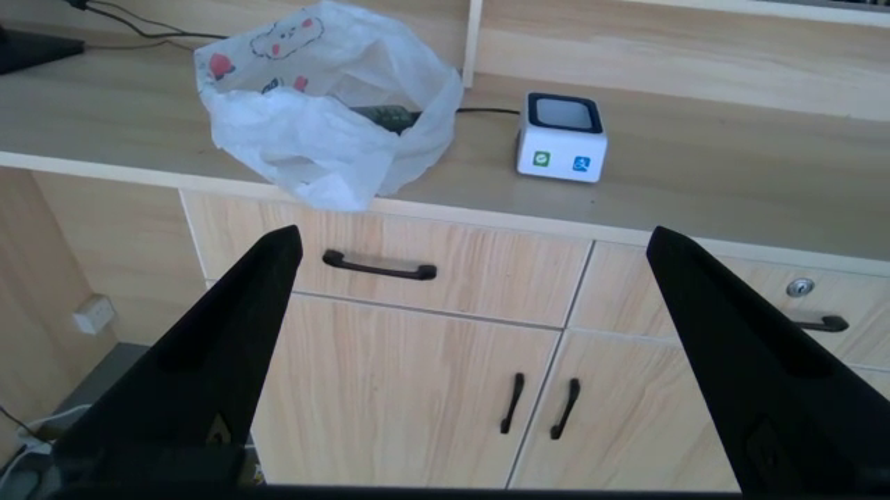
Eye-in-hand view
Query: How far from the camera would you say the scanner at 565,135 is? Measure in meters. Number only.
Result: 0.494
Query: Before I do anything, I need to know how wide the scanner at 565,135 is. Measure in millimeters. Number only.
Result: 93
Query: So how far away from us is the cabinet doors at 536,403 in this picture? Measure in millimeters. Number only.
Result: 630
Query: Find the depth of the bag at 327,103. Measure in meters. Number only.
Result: 0.416
